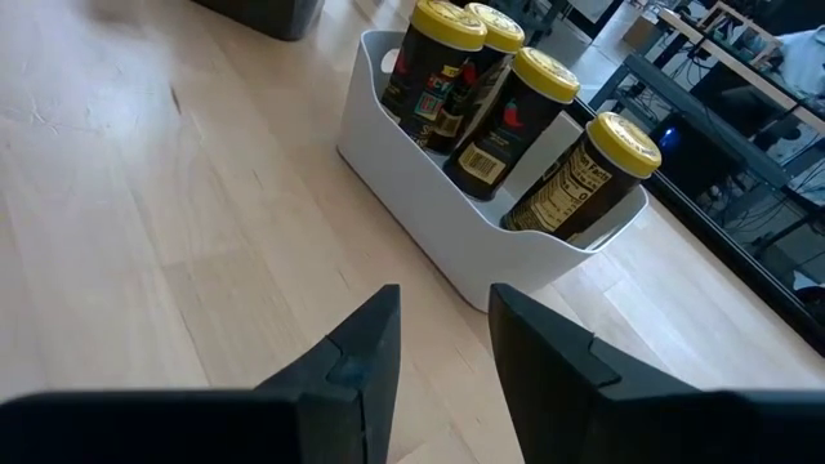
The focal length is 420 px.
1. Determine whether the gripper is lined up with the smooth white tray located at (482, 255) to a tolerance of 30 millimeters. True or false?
false
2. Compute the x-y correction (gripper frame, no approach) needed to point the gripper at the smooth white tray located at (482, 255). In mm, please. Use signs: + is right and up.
(30, -43)
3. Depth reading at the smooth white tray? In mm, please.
242
